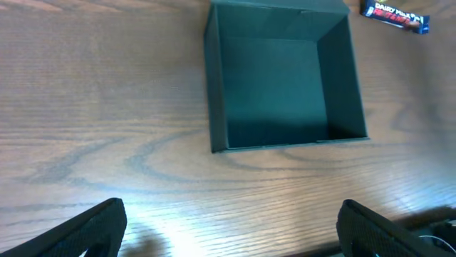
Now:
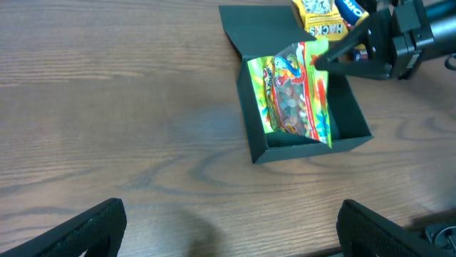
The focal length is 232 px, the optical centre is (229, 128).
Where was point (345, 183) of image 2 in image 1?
[321, 180]
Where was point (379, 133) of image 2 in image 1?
[372, 121]
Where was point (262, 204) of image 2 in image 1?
[218, 205]
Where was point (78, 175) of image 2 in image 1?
out of view
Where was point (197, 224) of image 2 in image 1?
[132, 228]
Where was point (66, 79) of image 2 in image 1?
out of view
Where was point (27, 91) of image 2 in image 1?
out of view
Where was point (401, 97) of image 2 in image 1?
[409, 75]
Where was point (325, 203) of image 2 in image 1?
[293, 205]
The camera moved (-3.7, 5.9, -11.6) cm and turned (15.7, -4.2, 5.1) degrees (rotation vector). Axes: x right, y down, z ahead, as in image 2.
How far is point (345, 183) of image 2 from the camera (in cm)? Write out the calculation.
Same point in image 1: (321, 180)
Lens distortion: small
Corrected for the turn = (321, 180) rotated by (-15.7, 4.2, -5.1) degrees = (360, 245)
Parallax in y = 245 - 183 = 62 px
Pixels from centre = 245 - 128 = 117 px
Depth = (focal length · move down - pixels from centre · move ahead) / parallax = (232 · 5.9 - 117 · (-11.6)) / 62 = (1368.8 - (-1357.2)) / 62 = 2726 / 62 = 44.0 cm
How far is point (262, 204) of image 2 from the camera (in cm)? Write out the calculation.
Same point in image 1: (218, 205)
Lens distortion: small
Corrected for the turn = (218, 205) rotated by (-15.7, 4.2, -5.1) degrees = (246, 285)
Parallax in y = 285 - 204 = 81 px
Pixels from centre = 285 - 128 = 157 px
Depth = (focal length · move down - pixels from centre · move ahead) / parallax = (232 · 5.9 - 157 · (-11.6)) / 81 = (1368.8 - (-1821.2)) / 81 = 3190 / 81 = 39.4 cm
